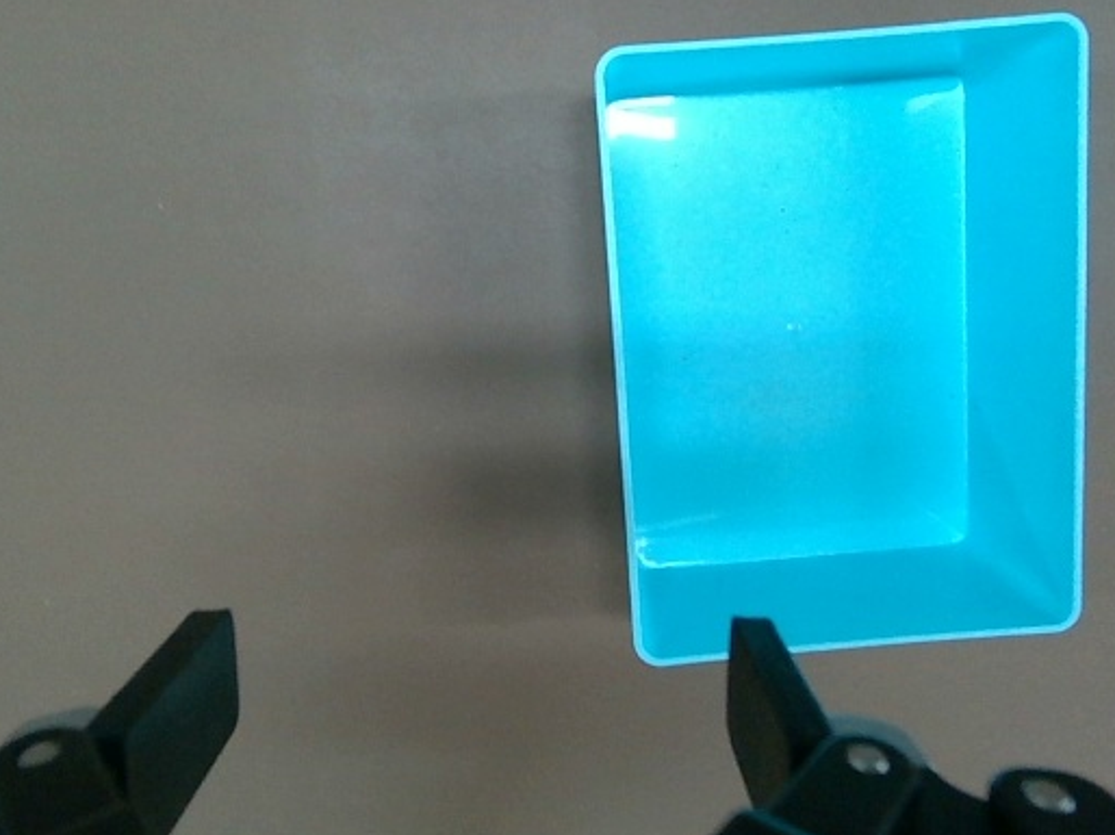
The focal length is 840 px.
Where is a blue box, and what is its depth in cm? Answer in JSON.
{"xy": [847, 211], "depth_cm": 51.5}
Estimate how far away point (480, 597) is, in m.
0.541
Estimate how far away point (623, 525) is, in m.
0.537
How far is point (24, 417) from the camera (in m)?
0.525
